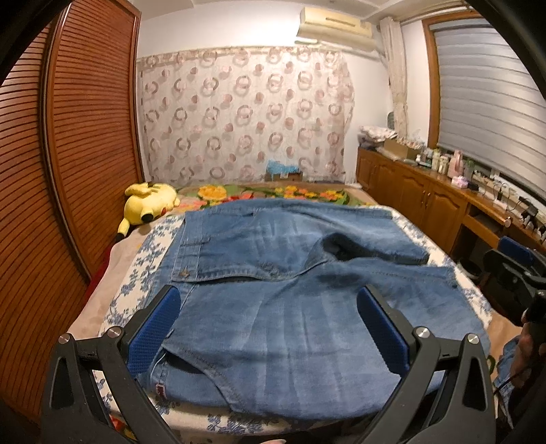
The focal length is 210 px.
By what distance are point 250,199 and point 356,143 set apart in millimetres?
2103

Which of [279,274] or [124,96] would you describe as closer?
[279,274]

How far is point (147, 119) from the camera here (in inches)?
67.20

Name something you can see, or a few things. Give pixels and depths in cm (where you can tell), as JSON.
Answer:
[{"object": "yellow plush toy", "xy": [151, 203], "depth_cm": 94.0}, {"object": "patterned curtain", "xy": [246, 116], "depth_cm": 187.4}, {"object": "slatted wooden wardrobe", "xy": [68, 153]}]

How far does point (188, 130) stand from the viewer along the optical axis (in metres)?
1.854

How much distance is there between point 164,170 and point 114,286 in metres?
1.736

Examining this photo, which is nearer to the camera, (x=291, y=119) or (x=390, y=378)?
(x=390, y=378)

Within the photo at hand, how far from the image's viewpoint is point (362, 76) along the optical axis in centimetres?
171.3

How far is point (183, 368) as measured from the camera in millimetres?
183

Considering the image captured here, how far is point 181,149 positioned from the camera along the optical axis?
194.1 cm

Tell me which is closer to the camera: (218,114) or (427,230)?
(427,230)

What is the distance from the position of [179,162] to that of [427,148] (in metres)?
2.496

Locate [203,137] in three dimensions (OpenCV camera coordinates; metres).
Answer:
(-0.636, -0.929, 1.913)

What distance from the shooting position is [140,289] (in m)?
0.299

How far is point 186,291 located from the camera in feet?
0.916

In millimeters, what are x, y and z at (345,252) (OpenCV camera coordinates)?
(131, 38, 337)

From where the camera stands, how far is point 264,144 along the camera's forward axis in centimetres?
203.8

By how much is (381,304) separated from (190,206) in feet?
4.144
